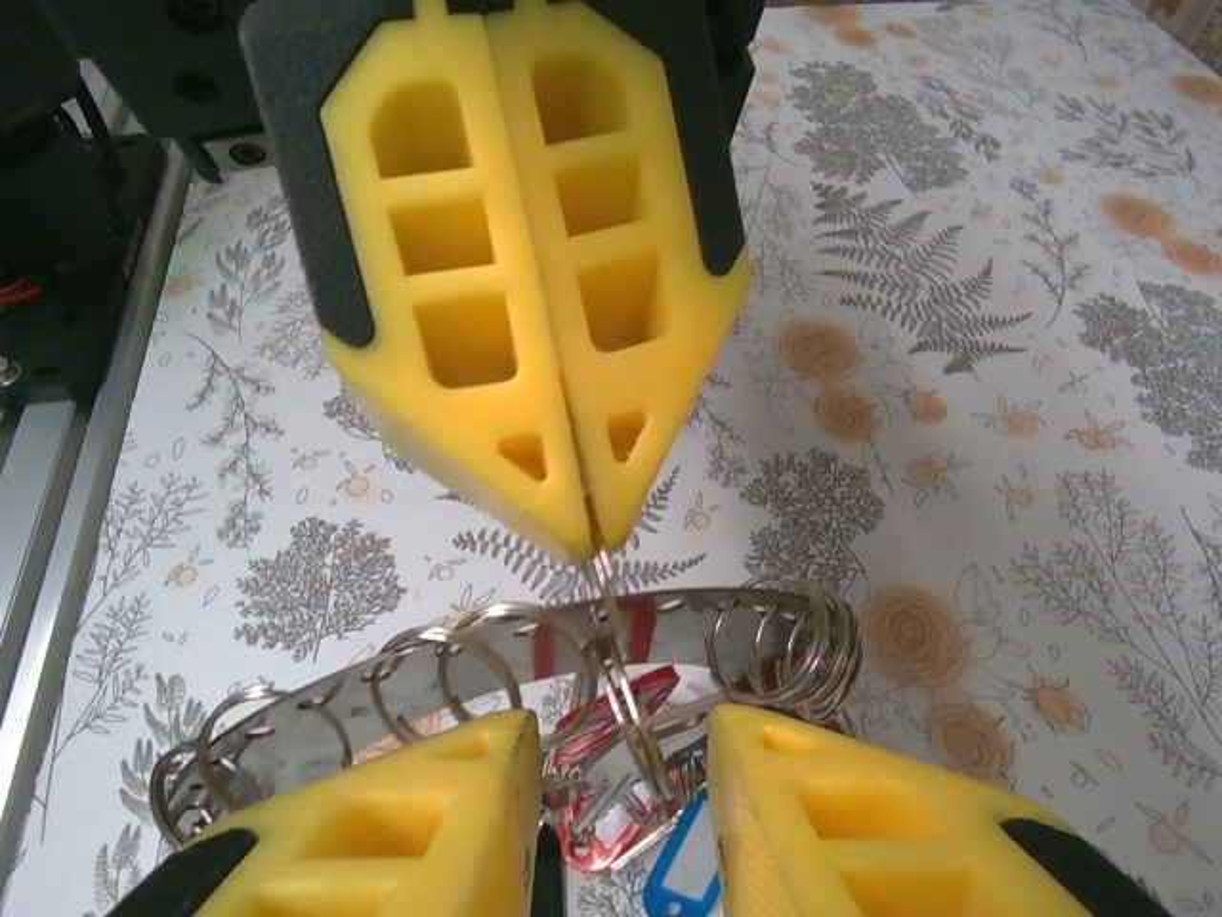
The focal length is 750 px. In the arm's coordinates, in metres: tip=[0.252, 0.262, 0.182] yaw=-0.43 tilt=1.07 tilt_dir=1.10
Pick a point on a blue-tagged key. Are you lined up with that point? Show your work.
Blue-tagged key: pixel (684, 883)
Spot straight below the gripper: (591, 893)
Error right in the image ≈ 0.029 m
Error up in the image ≈ 0.002 m
Image right, in the arm's axes = (cos(yaw), sin(yaw)) = (cos(-0.43), sin(-0.43)) = (0.909, -0.417)
Image up, in the arm's axes = (-sin(yaw), cos(yaw)) = (0.417, 0.909)
Move = error right × image right + error up × image up = 0.029 × (0.909, -0.417) + 0.002 × (0.417, 0.909) = (0.027, -0.010) m
Goal = tip + move = (0.252, 0.262) + (0.027, -0.010) = (0.279, 0.252) m
Distance to move = √(0.027² + (-0.010)²) = 0.029 m
Lined up (within 0.02 m)? 0.029 ≥ 0.02, so no
